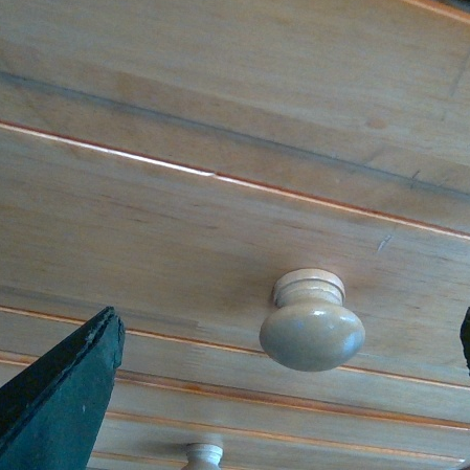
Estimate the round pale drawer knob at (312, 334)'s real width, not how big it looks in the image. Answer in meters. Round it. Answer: 0.02 m.
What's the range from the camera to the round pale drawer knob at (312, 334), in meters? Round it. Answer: 0.10 m.
